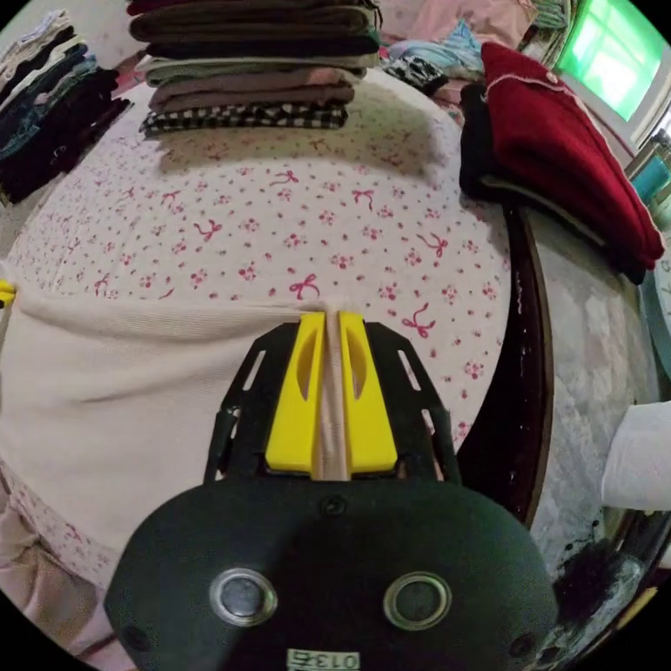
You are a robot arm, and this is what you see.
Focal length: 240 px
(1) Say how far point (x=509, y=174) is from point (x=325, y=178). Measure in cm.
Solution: The distance from point (x=509, y=174) to point (x=325, y=178) is 22 cm.
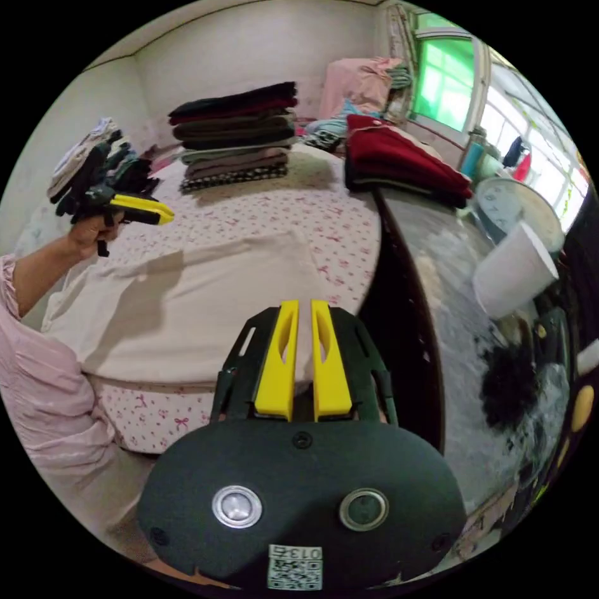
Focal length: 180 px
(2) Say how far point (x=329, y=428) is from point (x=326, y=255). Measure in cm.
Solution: The distance from point (x=329, y=428) to point (x=326, y=255) is 31 cm.
